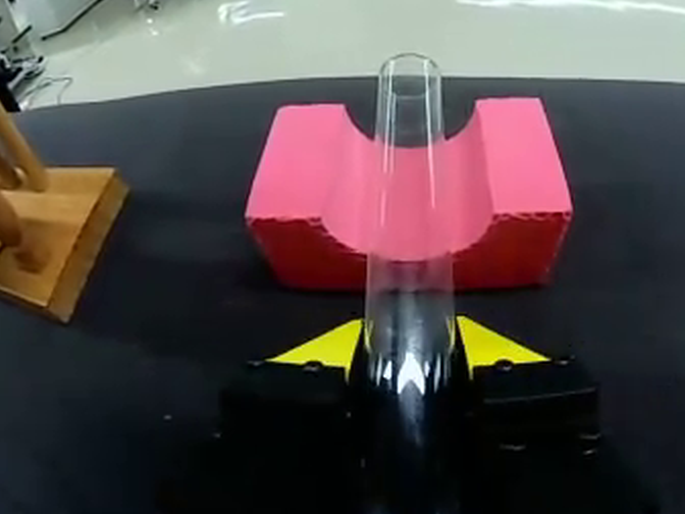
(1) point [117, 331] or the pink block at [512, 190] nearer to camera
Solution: The pink block at [512, 190]
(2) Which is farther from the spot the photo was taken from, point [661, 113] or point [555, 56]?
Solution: Point [555, 56]
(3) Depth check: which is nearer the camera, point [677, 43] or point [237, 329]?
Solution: Point [237, 329]
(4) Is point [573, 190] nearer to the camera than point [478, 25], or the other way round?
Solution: Point [573, 190]
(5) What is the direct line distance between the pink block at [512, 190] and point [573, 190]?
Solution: 2.2 inches
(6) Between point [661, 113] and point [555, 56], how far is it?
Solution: 64.2 inches
